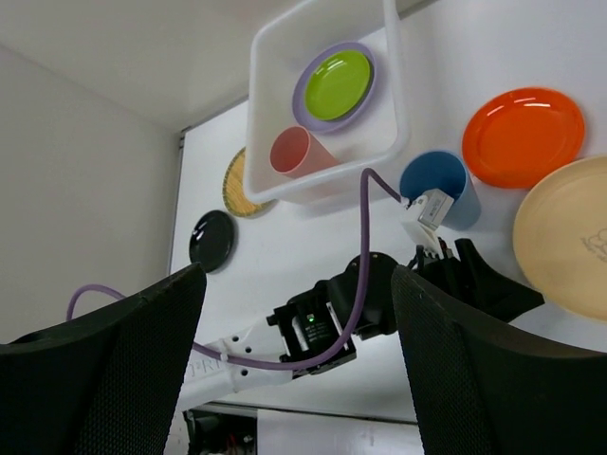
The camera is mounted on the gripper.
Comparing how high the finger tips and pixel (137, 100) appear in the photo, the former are lower.
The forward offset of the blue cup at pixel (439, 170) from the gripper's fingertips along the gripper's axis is 11.6 in.
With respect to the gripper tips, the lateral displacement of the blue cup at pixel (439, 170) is 6.8 in to the right.
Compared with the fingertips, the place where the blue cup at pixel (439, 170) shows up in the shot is higher.
